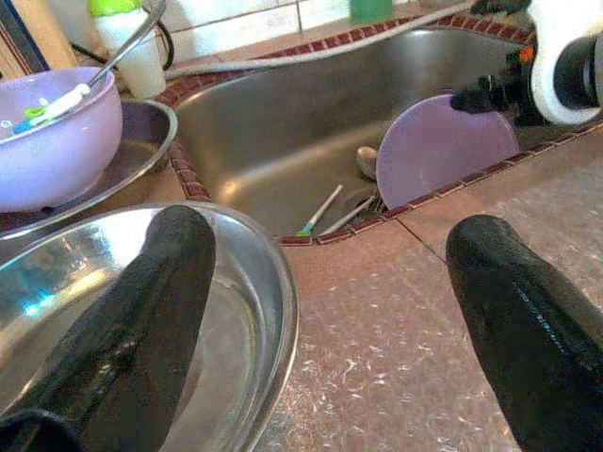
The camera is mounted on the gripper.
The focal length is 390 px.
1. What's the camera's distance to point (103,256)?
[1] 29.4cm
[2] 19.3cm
[2] 19.3cm
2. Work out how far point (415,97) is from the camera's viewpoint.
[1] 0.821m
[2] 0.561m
[2] 0.561m
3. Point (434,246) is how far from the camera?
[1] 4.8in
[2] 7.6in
[2] 7.6in
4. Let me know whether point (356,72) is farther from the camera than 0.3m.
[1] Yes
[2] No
[1] Yes
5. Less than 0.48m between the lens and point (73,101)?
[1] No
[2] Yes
[2] Yes
